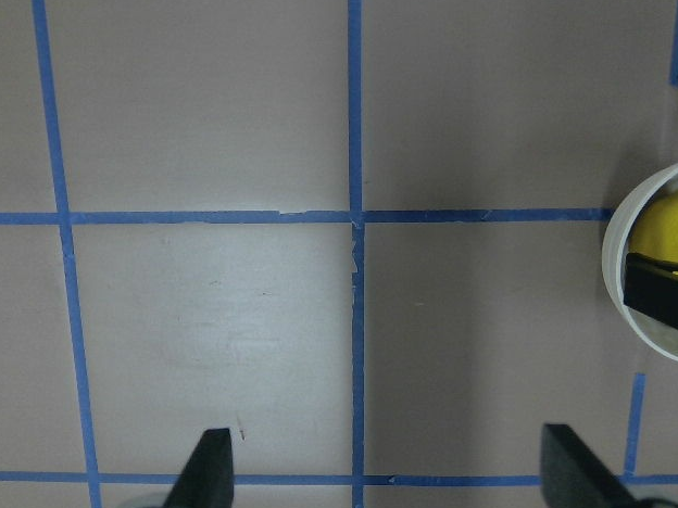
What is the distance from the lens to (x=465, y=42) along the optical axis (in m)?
0.379

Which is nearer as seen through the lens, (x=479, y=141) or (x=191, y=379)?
(x=479, y=141)

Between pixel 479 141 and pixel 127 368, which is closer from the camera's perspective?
pixel 479 141

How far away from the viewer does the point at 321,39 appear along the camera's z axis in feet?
1.248

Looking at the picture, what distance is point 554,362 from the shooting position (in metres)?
0.425

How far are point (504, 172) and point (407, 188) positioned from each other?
7.7 cm

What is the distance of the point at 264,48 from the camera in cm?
38.3

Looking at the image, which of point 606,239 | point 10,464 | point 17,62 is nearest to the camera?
point 606,239

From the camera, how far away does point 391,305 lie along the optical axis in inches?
16.50

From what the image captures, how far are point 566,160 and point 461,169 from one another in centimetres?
8.2

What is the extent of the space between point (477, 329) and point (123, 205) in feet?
1.010

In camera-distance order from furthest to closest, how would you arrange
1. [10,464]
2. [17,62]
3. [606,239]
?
[10,464], [17,62], [606,239]

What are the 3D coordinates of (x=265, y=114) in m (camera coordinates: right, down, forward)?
(-0.057, -0.108, 0.392)

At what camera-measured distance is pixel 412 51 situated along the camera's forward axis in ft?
1.249

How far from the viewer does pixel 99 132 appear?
398mm

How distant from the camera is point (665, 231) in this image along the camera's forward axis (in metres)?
0.353

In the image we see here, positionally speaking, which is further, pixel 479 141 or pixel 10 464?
pixel 10 464

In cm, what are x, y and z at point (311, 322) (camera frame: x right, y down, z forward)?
(-2.3, 5.8, 42.4)

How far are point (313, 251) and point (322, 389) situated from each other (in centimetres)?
12.1

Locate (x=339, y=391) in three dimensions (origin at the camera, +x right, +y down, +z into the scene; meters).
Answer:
(0.000, 0.119, 0.435)

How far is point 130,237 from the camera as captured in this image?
0.414 metres

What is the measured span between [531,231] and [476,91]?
11.9 cm

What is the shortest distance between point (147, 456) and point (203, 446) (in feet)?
1.218
